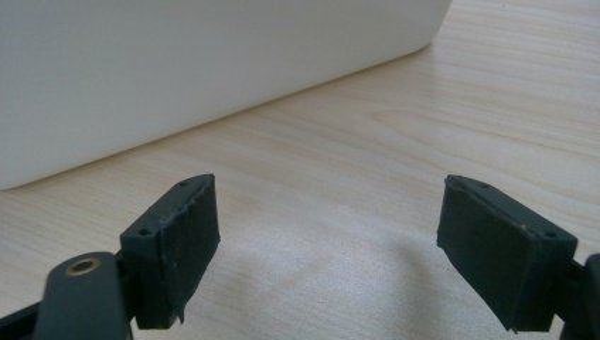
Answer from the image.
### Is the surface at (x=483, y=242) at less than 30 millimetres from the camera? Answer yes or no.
no

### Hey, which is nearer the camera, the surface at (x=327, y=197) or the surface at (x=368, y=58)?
the surface at (x=327, y=197)

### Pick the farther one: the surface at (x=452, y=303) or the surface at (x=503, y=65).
the surface at (x=503, y=65)

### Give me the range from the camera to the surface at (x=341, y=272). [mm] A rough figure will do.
112 millimetres

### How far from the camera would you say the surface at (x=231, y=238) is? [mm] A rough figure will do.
121 millimetres

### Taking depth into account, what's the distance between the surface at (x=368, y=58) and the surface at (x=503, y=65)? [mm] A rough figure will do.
77 millimetres

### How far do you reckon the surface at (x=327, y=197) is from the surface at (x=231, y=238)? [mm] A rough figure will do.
42 millimetres

